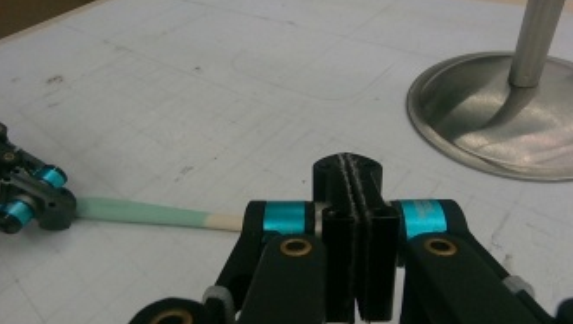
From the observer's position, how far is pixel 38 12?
165.8 centimetres

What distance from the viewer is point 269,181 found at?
0.783ft

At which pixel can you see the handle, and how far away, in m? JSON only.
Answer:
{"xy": [146, 212], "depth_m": 0.235}

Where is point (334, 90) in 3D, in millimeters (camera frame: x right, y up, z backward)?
(40, 57, -304)

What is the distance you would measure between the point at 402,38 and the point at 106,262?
0.303 meters

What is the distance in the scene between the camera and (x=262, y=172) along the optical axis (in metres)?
0.246

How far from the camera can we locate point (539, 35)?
21.5 cm

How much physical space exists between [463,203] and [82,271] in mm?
213

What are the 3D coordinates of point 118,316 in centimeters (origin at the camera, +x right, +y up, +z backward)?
(-8.2, -7.6, -18.6)

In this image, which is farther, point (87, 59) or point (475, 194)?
point (87, 59)

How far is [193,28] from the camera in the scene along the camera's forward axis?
44.6cm

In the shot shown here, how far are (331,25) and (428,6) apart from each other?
106 mm

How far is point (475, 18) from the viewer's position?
14.21 inches

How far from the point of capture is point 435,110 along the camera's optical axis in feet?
0.849

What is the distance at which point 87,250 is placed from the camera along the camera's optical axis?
0.724 feet

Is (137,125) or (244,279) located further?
(137,125)

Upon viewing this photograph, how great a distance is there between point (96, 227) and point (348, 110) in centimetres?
18.7

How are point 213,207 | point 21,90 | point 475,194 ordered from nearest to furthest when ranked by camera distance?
point 475,194 < point 213,207 < point 21,90
